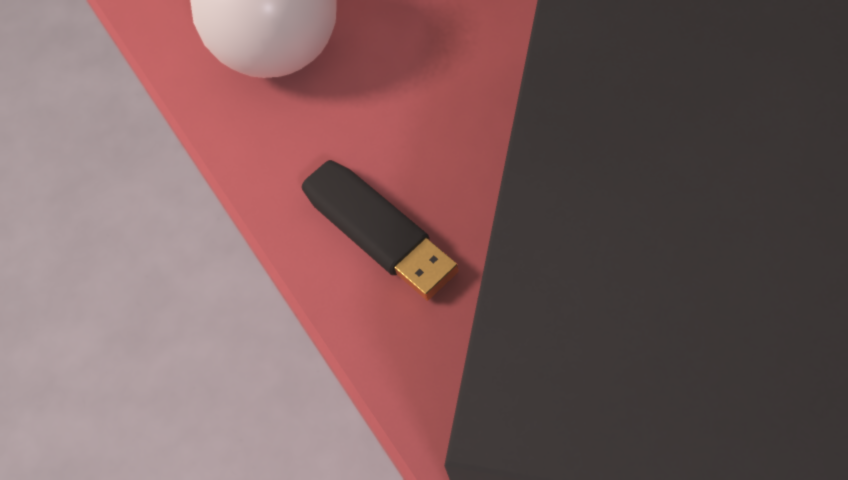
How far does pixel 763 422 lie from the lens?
0.521ft

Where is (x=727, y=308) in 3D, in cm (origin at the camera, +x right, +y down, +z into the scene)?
(5.6, 1.3, 17.0)

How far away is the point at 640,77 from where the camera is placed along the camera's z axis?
0.197 meters

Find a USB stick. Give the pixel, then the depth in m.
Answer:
(379, 228), 0.248 m

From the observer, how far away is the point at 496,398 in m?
0.167

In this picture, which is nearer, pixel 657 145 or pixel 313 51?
pixel 657 145

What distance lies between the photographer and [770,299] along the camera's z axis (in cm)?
16.9

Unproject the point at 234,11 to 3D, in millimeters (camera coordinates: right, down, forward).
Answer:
(-52, -63, 255)

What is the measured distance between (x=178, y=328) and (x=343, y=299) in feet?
2.527

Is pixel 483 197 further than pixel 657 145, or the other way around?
pixel 483 197

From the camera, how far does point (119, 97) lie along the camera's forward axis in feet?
3.750

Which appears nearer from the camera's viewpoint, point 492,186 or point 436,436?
point 436,436

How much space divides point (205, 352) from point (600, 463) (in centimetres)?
84.3

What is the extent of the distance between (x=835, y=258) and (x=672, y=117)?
43 mm

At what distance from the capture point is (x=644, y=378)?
6.50 inches

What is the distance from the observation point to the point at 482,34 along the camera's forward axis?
286 millimetres

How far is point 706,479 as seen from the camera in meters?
0.155

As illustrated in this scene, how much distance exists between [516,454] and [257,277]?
0.855m
